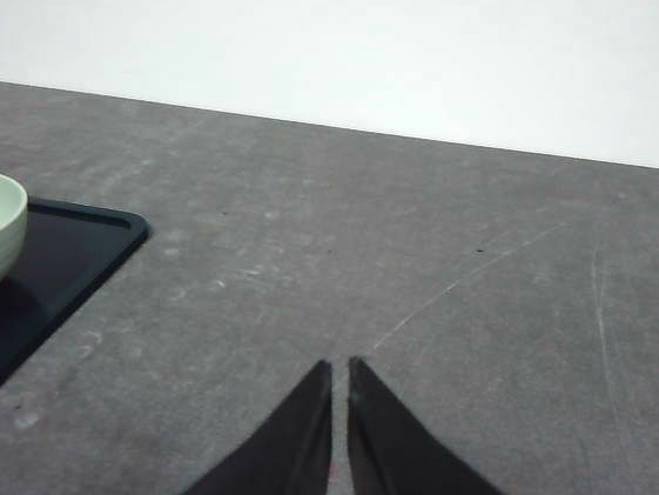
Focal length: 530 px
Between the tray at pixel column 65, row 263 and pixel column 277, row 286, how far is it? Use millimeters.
I'd say 150 millimeters.
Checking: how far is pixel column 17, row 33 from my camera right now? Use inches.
I'd say 28.6 inches.
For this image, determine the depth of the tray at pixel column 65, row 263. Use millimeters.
380 millimeters from the camera.
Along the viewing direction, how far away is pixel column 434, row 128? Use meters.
I'd say 0.710 meters.
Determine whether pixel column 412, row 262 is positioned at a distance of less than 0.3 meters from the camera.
no
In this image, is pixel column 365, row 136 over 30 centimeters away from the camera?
yes
